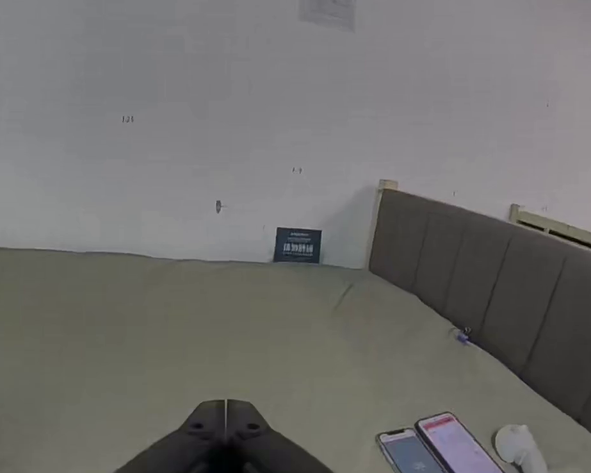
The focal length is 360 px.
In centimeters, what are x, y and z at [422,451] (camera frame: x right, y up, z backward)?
(20.2, -31.2, -46.5)

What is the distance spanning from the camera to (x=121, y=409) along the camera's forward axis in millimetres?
442

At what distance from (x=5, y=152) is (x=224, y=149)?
0.792 metres

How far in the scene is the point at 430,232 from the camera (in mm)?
1026

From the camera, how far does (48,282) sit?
2.590ft

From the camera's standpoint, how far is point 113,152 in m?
1.096

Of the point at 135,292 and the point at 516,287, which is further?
the point at 135,292

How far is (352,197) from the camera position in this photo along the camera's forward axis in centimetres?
139.5

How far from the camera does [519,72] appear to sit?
1523 mm

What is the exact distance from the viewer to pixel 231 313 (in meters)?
0.829

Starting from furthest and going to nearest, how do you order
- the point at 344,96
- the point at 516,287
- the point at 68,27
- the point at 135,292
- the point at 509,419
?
the point at 344,96, the point at 68,27, the point at 135,292, the point at 516,287, the point at 509,419

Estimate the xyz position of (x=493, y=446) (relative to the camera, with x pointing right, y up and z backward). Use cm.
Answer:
(33.1, -32.4, -47.2)

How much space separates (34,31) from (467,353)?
1.590 metres

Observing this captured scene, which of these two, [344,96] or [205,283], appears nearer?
[205,283]

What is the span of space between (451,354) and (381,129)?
92.4 cm

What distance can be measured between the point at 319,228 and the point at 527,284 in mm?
827

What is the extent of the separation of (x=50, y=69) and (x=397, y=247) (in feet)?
4.324

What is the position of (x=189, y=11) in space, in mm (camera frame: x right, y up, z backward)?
(-330, 775, -1059)

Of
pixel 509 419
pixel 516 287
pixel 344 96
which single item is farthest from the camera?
pixel 344 96

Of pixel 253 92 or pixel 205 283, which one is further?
pixel 253 92

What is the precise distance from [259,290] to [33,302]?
59.0 centimetres

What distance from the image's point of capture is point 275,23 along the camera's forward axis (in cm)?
115.7

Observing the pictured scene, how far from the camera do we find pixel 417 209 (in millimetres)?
1105
